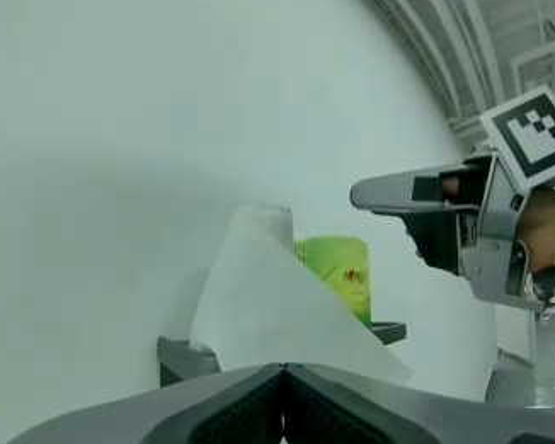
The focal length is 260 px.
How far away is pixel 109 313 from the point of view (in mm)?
182

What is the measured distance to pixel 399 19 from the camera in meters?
1.355

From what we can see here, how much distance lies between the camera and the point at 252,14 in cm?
40.6

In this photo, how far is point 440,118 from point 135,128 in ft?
6.822

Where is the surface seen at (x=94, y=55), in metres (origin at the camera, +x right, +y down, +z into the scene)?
(-0.190, -0.177, 0.212)

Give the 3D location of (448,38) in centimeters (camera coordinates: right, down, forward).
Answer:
(120.4, -133.4, 142.4)

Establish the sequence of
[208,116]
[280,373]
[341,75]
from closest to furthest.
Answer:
[280,373] → [208,116] → [341,75]

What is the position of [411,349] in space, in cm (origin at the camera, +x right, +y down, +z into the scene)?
(31.6, 29.9, 52.3)

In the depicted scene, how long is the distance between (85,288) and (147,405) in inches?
6.35

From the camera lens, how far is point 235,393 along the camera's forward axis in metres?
0.073

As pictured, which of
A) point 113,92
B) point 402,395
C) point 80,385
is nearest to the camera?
point 402,395

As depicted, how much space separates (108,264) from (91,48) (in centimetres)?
22.7

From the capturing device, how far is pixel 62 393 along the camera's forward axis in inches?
5.48

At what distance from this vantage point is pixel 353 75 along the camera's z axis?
64.1cm

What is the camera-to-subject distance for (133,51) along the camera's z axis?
0.242 metres

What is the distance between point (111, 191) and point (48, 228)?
2.43 inches

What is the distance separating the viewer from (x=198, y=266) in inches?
9.63

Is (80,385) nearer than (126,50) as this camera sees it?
Yes

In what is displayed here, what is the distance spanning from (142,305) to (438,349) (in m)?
0.827

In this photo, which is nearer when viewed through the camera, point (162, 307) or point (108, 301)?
point (108, 301)

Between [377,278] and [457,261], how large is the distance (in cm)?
27.5

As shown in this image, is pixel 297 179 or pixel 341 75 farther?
pixel 341 75

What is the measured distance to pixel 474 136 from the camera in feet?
8.282
